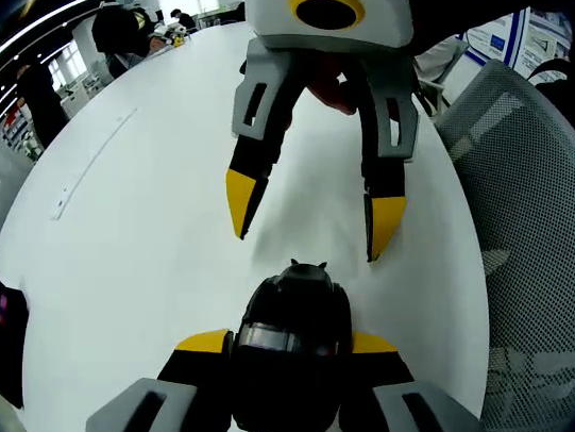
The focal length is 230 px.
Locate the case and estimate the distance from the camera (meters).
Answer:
(290,353), 0.067 meters

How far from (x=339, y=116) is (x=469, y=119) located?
0.186 m

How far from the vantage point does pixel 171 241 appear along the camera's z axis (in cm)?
19.1

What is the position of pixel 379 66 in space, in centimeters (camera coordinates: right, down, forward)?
(4.9, -8.3, 9.6)

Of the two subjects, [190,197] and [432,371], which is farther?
[190,197]

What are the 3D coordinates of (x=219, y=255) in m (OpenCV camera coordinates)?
(-0.057, 0.033, 0.180)

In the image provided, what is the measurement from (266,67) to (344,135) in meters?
0.169

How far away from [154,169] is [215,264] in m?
0.169

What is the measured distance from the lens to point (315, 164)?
232mm

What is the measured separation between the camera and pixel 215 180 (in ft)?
0.751

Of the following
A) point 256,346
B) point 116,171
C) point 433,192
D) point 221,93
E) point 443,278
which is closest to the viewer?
point 256,346

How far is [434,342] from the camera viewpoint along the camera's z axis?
0.418ft

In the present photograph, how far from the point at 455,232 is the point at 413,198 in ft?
0.185

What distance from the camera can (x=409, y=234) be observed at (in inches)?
7.13

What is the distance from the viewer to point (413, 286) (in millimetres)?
155

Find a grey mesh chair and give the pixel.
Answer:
(554,236)

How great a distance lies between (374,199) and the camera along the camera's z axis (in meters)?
0.134

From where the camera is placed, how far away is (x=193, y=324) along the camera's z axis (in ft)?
0.488

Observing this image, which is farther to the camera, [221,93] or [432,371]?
[221,93]
